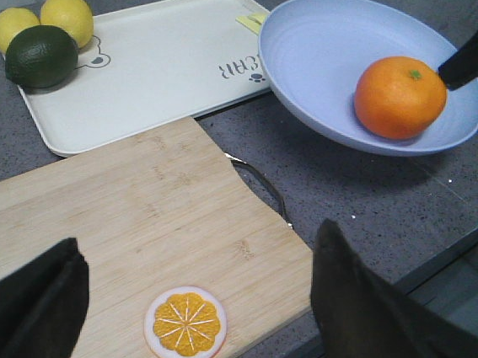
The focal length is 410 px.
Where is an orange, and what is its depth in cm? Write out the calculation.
Pixel: (400, 96)
Endpoints: (368, 67), (427, 127)
Apparent size = √((427 - 368)² + (127 - 67)²) = 84 px
Real size ≈ 7.5 cm
Distance = focal length · real size / apparent size = 410 · 7.5 / 84 = 36.6 cm
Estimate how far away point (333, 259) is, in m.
0.102
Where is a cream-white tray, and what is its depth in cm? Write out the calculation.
Pixel: (162, 62)
Endpoints: (26, 103), (252, 32)
Apparent size = √((252 - 26)² + (103 - 32)²) = 237 px
Real size ≈ 32.4 cm
Distance = focal length · real size / apparent size = 410 · 32.4 / 237 = 56.1 cm
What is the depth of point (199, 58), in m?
0.557
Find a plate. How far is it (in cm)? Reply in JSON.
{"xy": [319, 41], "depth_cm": 44.1}
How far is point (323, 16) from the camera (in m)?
0.454
